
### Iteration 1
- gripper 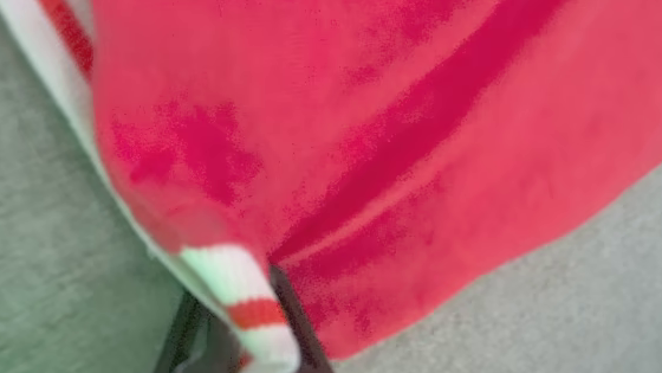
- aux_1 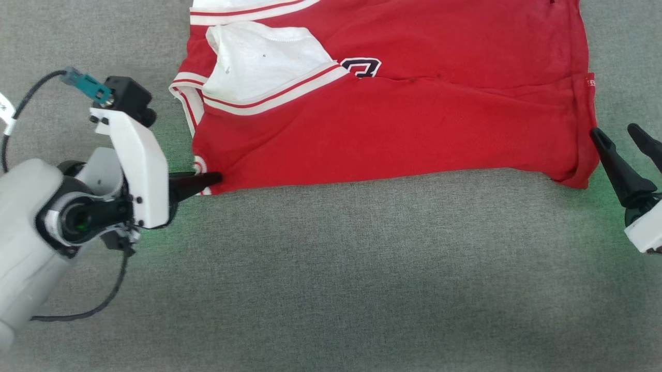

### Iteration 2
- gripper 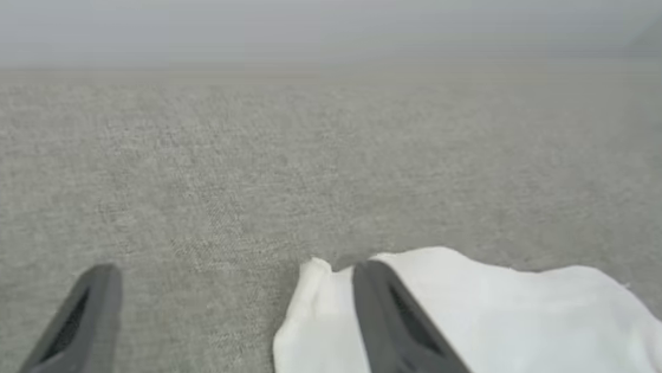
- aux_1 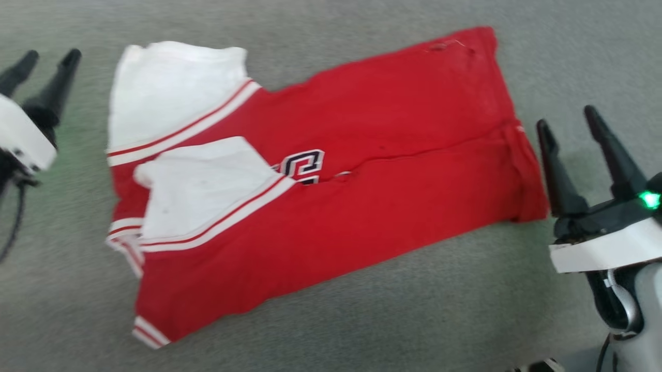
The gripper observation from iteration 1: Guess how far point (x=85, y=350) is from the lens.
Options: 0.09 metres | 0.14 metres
0.09 metres

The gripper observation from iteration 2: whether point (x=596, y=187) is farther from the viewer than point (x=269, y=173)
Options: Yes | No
Yes

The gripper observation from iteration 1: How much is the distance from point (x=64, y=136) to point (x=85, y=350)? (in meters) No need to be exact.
0.03 metres

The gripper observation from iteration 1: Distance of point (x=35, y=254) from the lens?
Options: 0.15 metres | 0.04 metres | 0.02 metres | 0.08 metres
0.08 metres

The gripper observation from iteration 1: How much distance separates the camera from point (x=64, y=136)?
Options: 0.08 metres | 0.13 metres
0.08 metres

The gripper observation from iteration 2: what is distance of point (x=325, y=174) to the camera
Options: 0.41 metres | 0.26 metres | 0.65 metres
0.26 metres

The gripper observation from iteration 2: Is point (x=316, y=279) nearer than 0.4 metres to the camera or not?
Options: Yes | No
Yes

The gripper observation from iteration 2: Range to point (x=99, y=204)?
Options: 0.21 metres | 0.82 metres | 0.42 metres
0.21 metres

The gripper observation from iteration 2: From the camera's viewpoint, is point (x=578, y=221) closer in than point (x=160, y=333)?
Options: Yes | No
No

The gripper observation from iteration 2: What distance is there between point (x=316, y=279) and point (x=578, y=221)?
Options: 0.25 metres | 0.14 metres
0.14 metres

